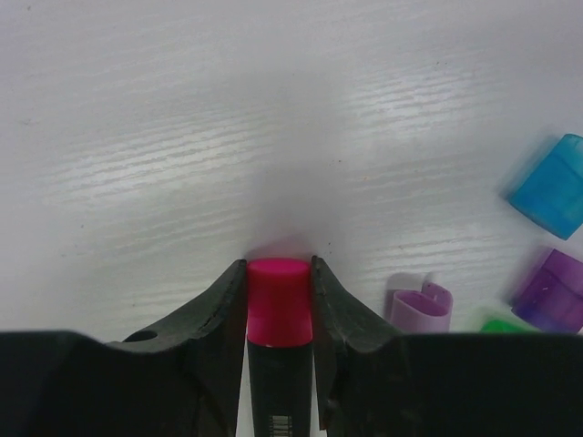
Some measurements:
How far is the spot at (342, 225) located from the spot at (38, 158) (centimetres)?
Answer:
Approx. 12.4 centimetres.
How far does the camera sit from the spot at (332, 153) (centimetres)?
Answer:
Approx. 13.9 centimetres.
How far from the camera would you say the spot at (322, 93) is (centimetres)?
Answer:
Approx. 13.3 centimetres.
